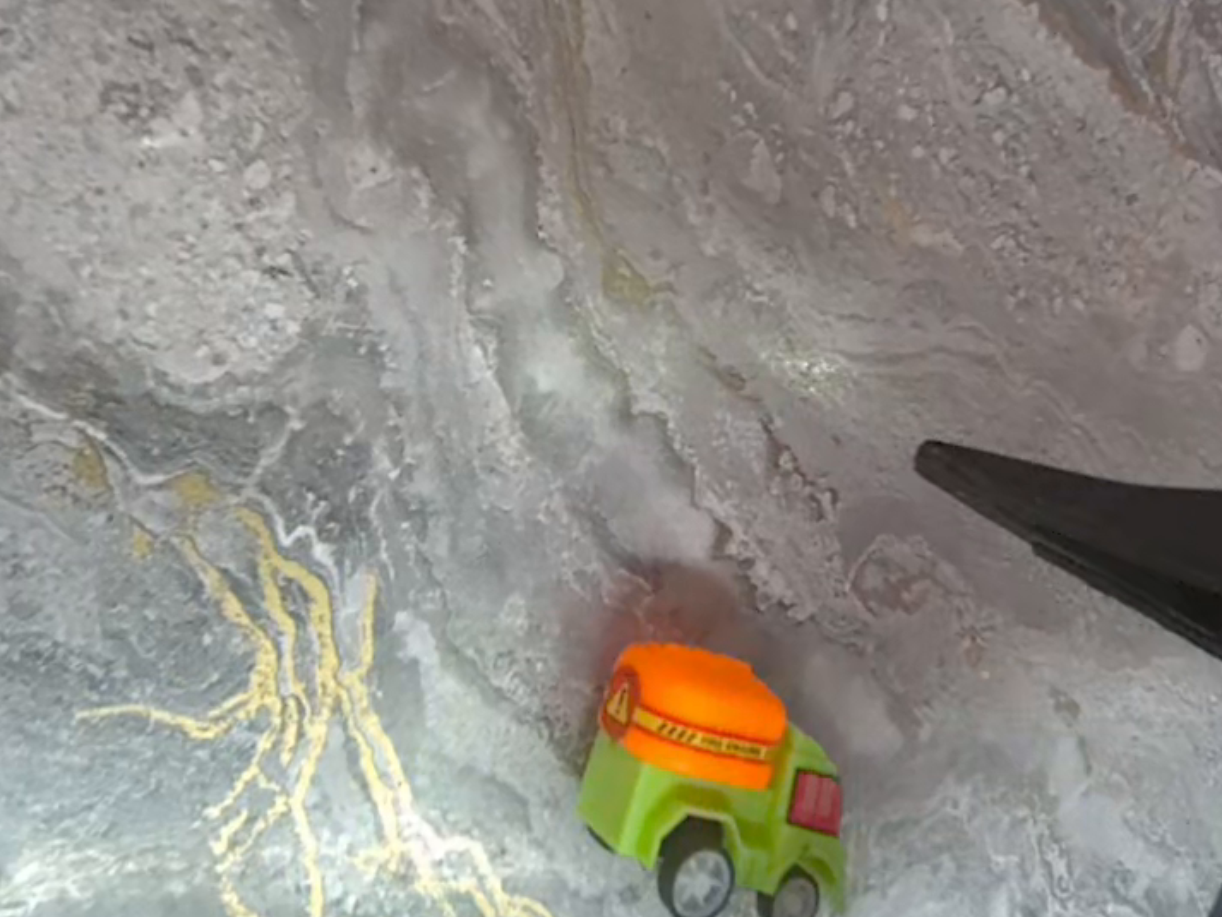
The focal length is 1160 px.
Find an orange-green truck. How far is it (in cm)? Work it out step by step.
Position in the image: (713, 794)
Edges: (584, 771), (841, 804)
Span in the image = sqrt((841 - 584)**2 + (804 - 771)**2) = 259 px
True span ~ 4.6 cm
Depth = focal length * true span / span in the image = 1160 * 4.6 / 259 = 20.6 cm
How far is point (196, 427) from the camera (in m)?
0.17
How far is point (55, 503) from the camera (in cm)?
16.7
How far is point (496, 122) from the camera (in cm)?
18.9
